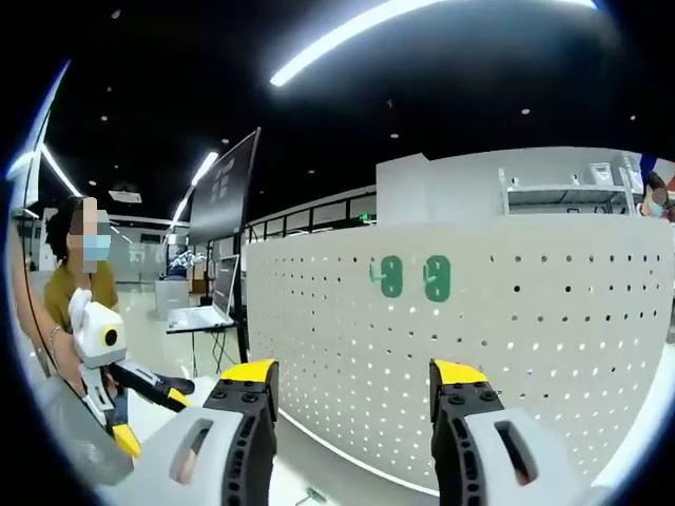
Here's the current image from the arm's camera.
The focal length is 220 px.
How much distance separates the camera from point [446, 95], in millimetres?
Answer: 1636 millimetres
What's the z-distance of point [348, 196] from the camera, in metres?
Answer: 3.98 metres
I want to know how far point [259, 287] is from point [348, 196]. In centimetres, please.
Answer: 376 centimetres
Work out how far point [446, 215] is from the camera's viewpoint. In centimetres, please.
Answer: 255 centimetres
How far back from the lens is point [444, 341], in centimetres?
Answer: 19 centimetres
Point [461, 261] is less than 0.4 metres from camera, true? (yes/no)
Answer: Yes
